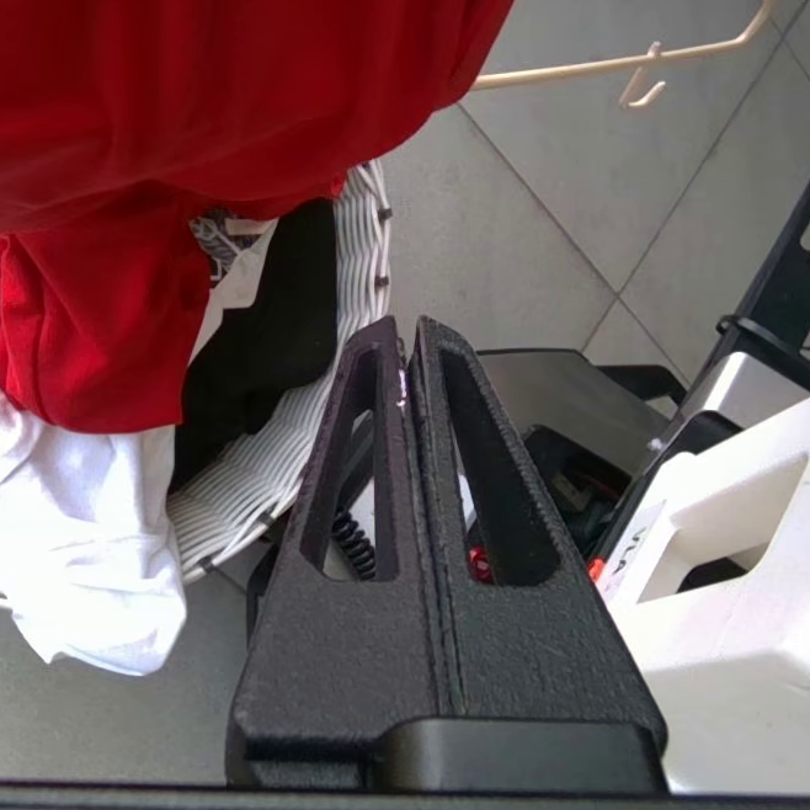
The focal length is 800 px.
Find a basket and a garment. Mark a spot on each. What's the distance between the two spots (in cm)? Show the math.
Basket: at (225, 506), depth ~ 50.2 cm
Garment: at (268, 350), depth ~ 48.4 cm
Offset across the image ~ 10.1 cm
Depth offset = 50.2 - 48.4 = 1.8 cm
Total distance = sqrt(offset across the image**2 + depth offset**2) = sqrt(10.1**2 + 1.8**2) = 10.3 cm
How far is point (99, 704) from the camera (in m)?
0.751
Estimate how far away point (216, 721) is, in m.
0.799
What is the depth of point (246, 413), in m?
0.526
